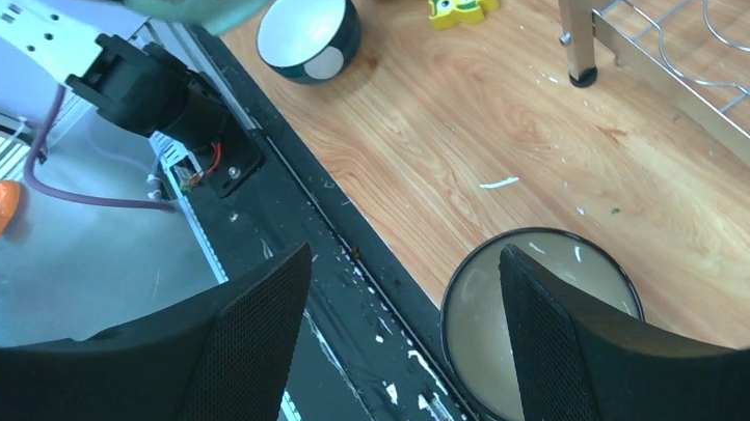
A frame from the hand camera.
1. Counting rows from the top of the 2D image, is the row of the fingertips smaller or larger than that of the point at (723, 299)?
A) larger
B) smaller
B
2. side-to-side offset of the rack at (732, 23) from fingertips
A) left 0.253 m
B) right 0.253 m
B
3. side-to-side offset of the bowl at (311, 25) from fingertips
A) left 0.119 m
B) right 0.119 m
A
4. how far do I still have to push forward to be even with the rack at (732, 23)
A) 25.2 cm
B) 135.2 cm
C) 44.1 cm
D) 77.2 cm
A
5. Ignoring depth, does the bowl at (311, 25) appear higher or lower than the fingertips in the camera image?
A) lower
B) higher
B
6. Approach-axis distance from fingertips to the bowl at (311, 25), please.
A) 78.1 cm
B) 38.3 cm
B
